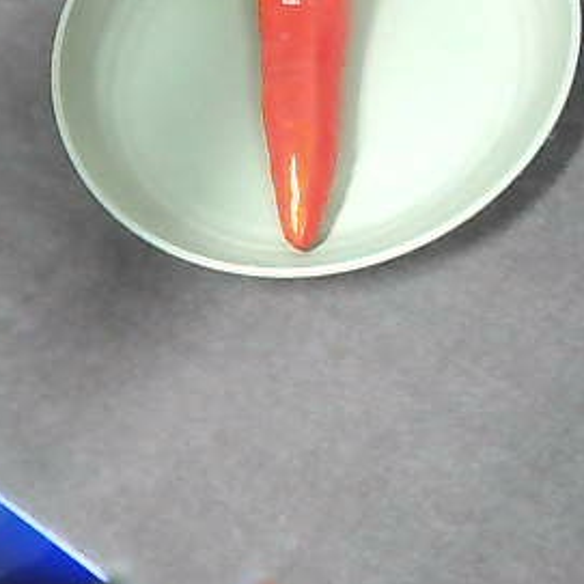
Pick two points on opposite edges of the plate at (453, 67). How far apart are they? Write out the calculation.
Physical size ≈ 19.2 cm
Edge pixels: (52, 86), (569, 86)
Size in the image = 569 - 52 = 517 px
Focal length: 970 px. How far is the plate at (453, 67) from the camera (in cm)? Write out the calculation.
Depth = focal length * physical size / size in the image = 970 * 19.2 / 517 = 36.0 cm
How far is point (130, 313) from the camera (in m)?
0.375
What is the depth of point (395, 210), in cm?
36.1
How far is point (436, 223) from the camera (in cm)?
34.0
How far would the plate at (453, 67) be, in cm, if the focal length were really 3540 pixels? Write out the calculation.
Depth = focal length * physical size / size in the image = 3540 * 19.2 / 517 = 131.5 cm
